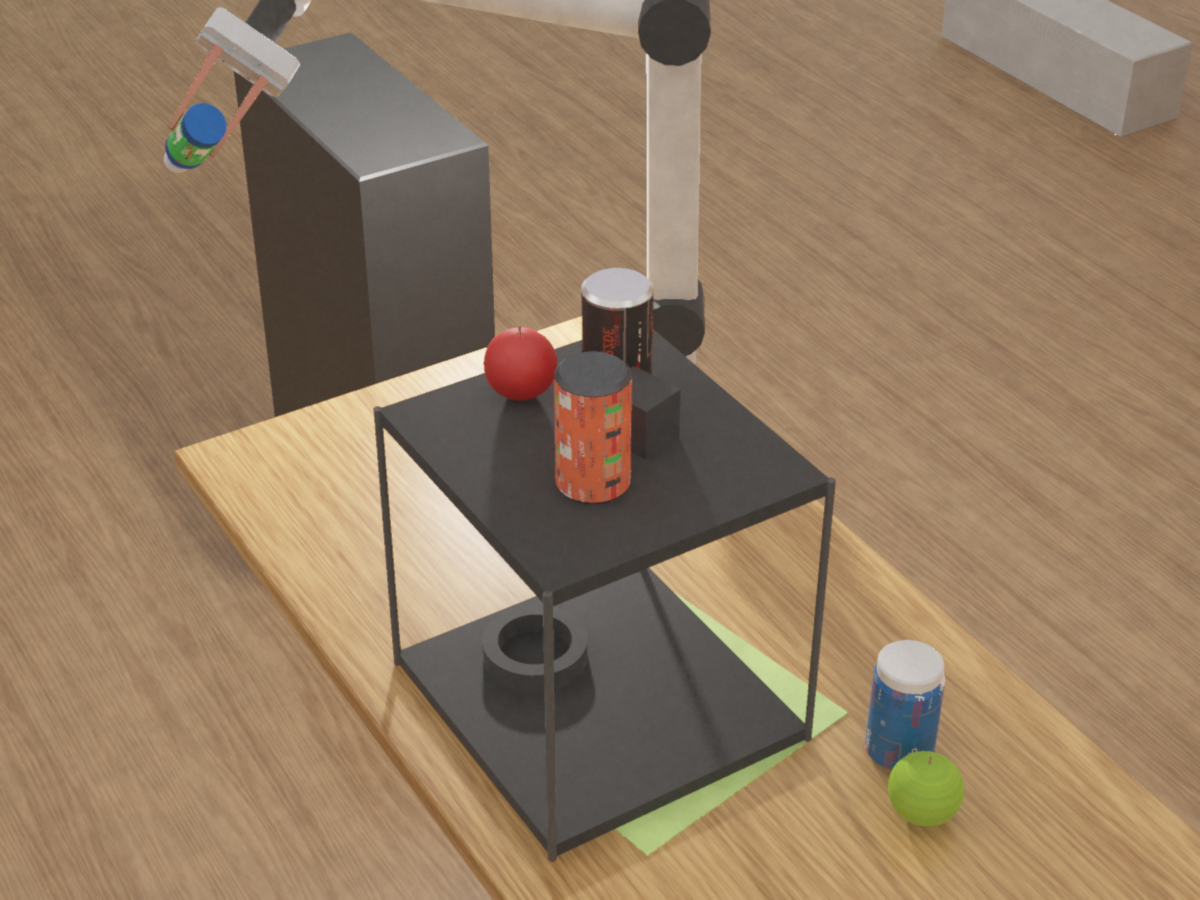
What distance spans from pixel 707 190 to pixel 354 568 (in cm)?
268.0

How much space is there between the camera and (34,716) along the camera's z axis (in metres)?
3.226

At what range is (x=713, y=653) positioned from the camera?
2.009 metres

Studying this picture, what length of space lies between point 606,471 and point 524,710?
35.8cm

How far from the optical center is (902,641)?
1.873 meters

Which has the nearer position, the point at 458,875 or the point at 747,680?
the point at 747,680

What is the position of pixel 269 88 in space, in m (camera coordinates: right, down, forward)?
(-0.378, -0.414, 2.232)

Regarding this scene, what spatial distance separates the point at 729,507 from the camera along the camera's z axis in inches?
67.26

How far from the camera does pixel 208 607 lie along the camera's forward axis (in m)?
3.446

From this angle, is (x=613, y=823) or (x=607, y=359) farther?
(x=613, y=823)

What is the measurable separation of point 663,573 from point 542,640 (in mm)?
184

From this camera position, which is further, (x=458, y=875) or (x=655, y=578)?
(x=458, y=875)

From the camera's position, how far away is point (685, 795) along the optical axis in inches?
73.63

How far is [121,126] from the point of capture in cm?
492.0

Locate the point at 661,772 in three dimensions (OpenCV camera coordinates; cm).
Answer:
(5.9, 31.0, 187.3)

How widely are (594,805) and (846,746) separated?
0.267 meters

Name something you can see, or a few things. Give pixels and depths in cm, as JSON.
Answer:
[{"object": "can", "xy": [592, 427], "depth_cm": 165.7}, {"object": "bottle", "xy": [194, 137], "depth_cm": 211.0}]

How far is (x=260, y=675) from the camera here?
3.306m
